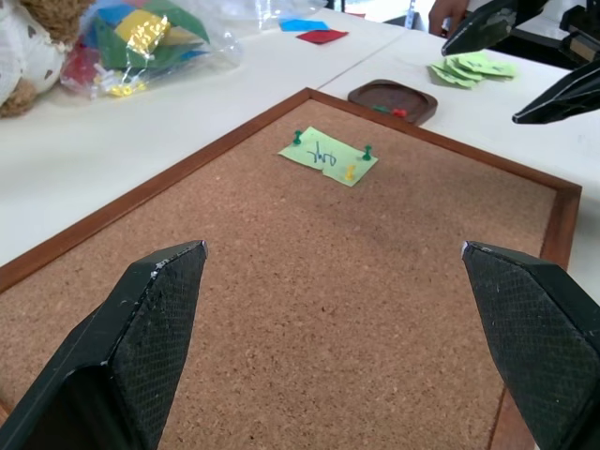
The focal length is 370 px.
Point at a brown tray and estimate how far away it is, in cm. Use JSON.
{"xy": [388, 94], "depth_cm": 43.4}
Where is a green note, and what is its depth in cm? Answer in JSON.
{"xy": [320, 152], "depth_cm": 34.1}
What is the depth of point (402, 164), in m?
0.34
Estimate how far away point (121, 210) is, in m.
0.27
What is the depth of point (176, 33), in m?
0.43
